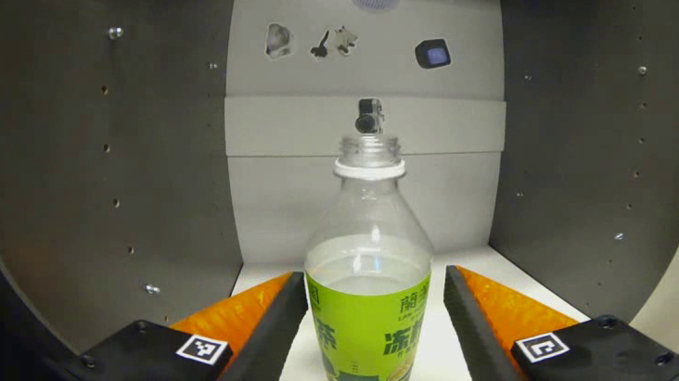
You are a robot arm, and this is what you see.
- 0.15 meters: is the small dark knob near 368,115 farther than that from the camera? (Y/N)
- Y
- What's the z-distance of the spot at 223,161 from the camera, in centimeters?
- 33 centimeters
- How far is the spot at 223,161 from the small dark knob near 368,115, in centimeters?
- 18 centimeters
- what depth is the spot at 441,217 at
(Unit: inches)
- 15 inches
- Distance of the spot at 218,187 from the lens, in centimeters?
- 31 centimeters
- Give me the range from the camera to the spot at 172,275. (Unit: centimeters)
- 19 centimeters
